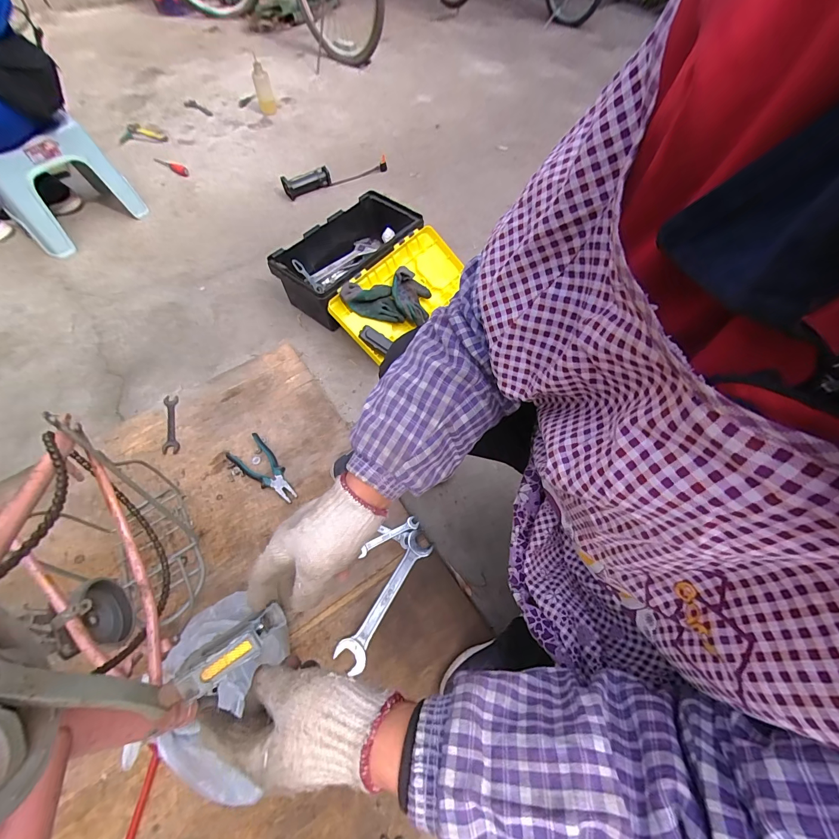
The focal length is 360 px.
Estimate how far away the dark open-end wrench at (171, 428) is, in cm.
89.0
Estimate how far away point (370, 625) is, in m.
0.711
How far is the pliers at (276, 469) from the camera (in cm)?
82.8
